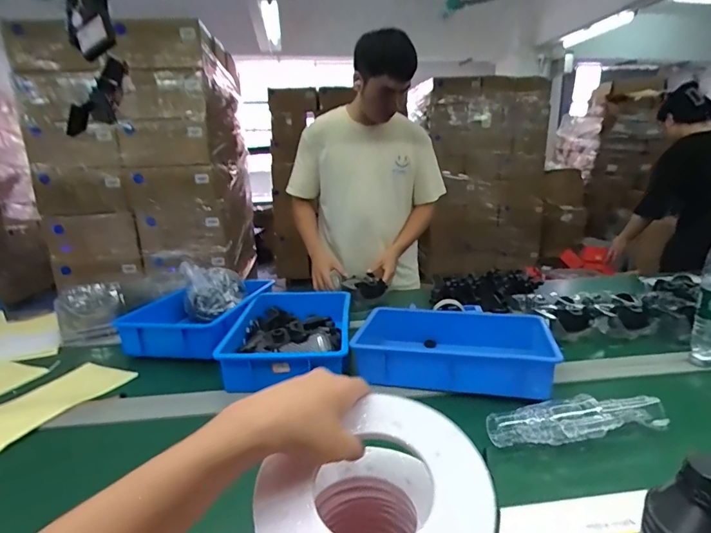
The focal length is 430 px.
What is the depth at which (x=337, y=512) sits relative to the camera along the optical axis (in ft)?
1.457

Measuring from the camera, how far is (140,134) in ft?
6.708

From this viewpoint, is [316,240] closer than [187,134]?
Yes

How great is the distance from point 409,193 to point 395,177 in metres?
0.081

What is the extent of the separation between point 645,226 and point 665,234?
98 mm

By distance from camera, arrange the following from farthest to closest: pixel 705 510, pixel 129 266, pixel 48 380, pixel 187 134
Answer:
1. pixel 129 266
2. pixel 187 134
3. pixel 48 380
4. pixel 705 510

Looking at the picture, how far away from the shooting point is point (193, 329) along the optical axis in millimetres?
1010

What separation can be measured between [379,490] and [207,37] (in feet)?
7.126

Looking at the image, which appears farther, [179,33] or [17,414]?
[179,33]

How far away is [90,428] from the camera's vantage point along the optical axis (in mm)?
808

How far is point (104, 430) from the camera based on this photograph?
31.89 inches

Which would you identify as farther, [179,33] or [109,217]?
[109,217]

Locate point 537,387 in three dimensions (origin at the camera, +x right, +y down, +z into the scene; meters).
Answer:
(0.362, 0.240, 0.855)

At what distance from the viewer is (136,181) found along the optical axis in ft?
7.062

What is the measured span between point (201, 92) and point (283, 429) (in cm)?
211.3

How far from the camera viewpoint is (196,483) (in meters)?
0.302

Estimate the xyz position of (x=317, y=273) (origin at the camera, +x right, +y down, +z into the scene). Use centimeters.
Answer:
(-13.7, 2.4, 154.1)

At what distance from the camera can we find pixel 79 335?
3.766ft

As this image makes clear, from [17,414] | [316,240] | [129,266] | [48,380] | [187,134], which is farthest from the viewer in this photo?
[129,266]

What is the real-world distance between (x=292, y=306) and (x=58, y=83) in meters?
1.320

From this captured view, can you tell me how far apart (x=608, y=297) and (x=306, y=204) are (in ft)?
3.326

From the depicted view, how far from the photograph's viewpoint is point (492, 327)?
107.6cm

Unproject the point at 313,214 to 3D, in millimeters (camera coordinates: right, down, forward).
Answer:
(-152, -193, 1578)
